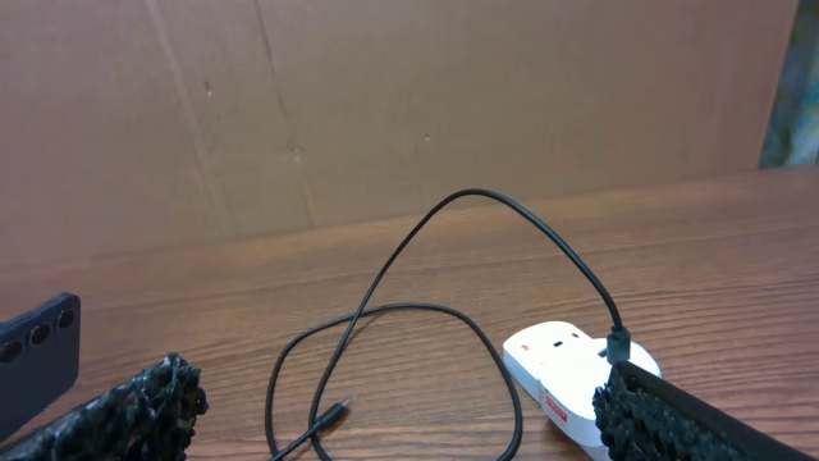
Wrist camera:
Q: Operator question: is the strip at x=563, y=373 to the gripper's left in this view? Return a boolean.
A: False
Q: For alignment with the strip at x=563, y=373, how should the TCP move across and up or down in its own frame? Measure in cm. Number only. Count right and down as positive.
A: [9.6, 11.5]
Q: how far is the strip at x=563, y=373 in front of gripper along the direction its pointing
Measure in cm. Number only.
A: 12.3
